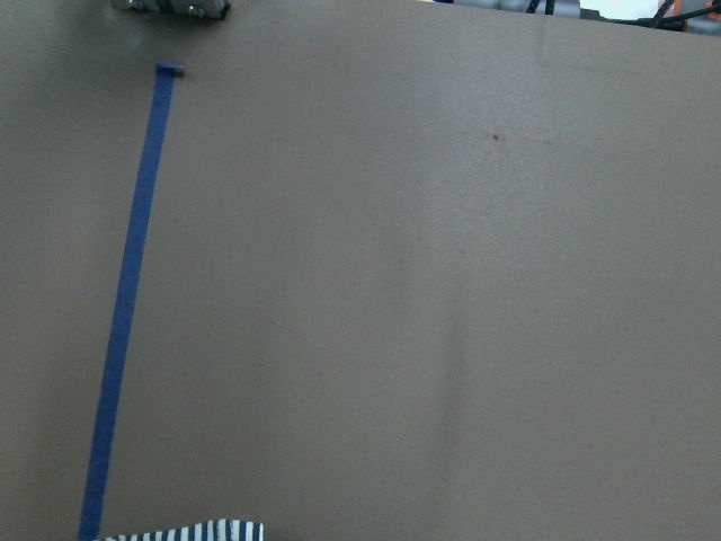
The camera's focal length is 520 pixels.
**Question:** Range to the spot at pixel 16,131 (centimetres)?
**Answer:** That's 28 centimetres.

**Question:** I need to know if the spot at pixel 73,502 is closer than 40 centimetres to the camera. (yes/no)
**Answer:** Yes.

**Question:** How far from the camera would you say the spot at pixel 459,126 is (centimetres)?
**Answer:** The spot at pixel 459,126 sits about 29 centimetres away.

